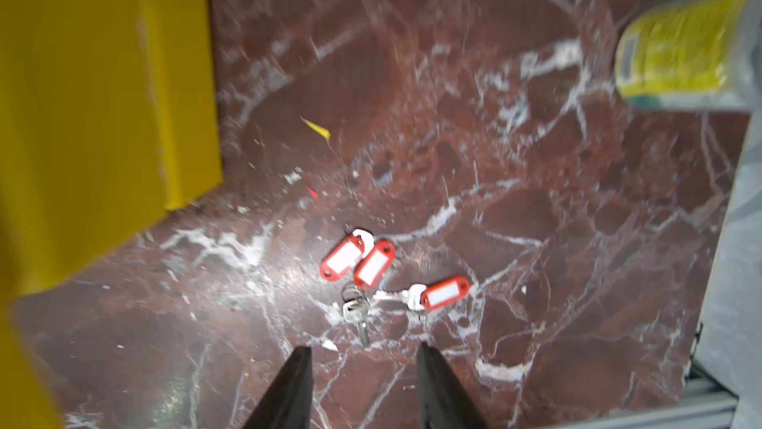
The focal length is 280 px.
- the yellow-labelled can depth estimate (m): 0.18
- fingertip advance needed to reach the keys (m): 0.14
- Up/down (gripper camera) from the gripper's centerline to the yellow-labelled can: up
